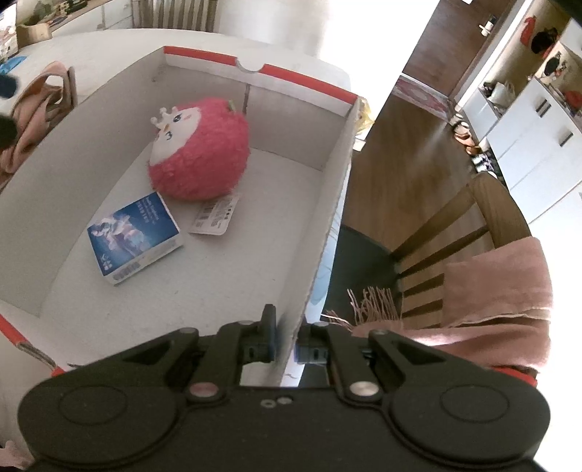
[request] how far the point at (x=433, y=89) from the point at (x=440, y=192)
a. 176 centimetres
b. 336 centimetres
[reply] a
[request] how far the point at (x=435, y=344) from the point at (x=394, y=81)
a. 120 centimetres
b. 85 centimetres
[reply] a
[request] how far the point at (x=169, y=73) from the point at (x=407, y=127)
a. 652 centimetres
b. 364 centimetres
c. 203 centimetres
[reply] c
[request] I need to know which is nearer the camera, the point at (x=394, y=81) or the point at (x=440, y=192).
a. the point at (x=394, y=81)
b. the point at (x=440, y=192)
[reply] a
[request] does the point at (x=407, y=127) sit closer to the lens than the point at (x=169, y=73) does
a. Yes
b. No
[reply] b
